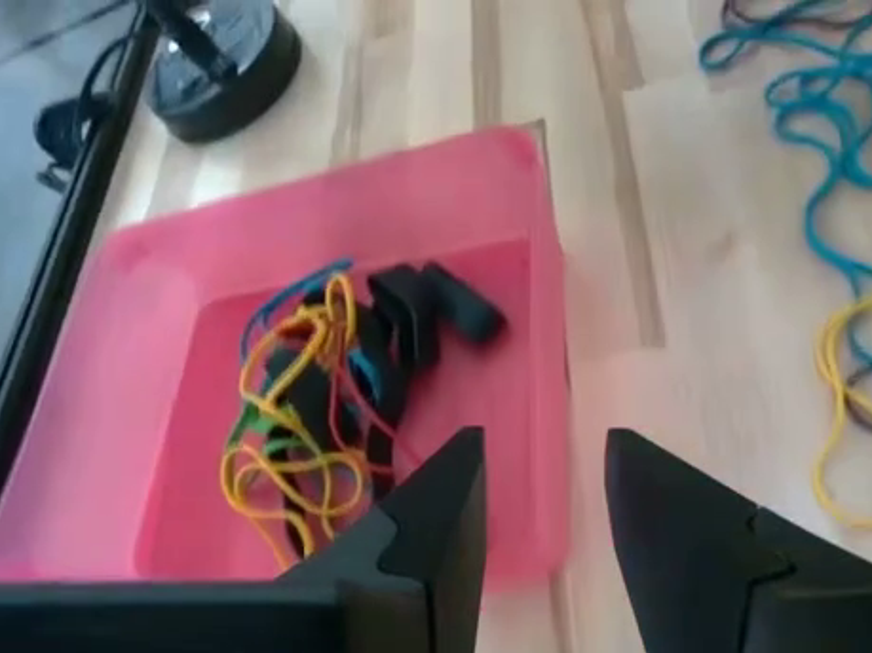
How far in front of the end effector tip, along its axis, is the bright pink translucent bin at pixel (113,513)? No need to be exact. 0.17 metres
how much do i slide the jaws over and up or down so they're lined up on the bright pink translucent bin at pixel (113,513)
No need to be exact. 0.20 metres to the left; 0.13 metres down
